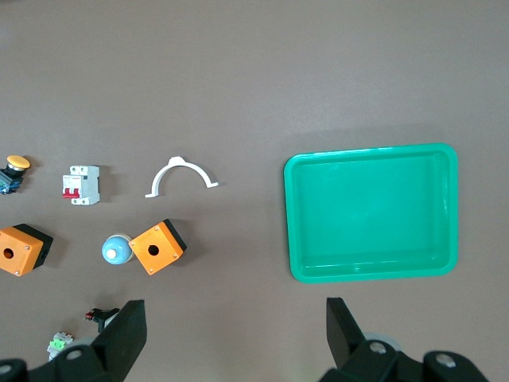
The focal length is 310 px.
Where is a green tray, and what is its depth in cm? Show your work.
Location: (371, 212)
Opposite edges: (287, 219), (457, 207)
Size in pixels = √((457 - 287)² + (219 - 207)²) = 170 px
Actual size ≈ 33.2 cm
Distance = focal length × actual size / size in pixels = 310 × 33.2 / 170 = 60.5 cm
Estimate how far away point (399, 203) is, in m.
0.623
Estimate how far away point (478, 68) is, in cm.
58.6
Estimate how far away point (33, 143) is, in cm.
64.6
